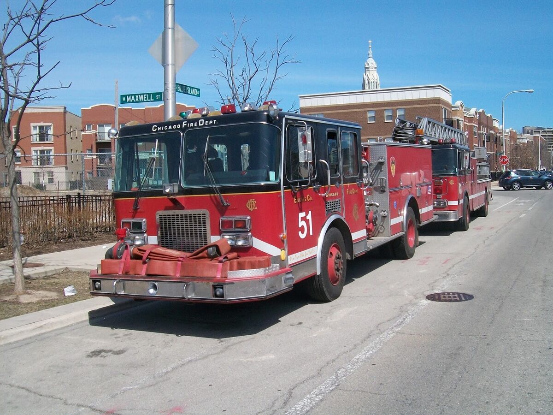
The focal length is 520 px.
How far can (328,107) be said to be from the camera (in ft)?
191

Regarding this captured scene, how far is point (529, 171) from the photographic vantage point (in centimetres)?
4472

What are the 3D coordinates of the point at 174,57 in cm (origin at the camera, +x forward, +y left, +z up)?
(992, 192, 283)

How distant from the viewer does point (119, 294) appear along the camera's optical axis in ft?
21.5

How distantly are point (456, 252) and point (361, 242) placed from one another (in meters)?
4.28

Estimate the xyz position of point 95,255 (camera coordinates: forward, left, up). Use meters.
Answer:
(12.09, 4.17, -1.11)

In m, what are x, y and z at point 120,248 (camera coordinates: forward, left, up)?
(6.85, 2.03, -0.54)

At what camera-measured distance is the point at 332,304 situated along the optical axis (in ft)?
25.3

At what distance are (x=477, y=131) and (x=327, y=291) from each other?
71.3m

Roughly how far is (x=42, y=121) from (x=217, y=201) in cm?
4814

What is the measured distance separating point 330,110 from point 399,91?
768 cm

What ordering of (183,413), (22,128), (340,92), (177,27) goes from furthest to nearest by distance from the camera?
(340,92) > (22,128) > (177,27) > (183,413)

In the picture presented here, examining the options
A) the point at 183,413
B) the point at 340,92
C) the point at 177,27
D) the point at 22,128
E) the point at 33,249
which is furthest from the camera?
the point at 340,92

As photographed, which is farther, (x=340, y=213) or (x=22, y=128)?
(x=22, y=128)

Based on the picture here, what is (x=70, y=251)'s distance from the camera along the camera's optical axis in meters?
12.8

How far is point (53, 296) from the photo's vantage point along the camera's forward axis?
839cm

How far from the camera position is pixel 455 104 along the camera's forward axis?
62688 mm

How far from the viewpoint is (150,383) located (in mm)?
4961

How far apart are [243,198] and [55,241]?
29.4ft

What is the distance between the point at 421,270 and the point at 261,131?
526 cm

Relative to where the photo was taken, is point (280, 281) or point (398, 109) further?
point (398, 109)

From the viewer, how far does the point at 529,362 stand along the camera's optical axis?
5145 mm
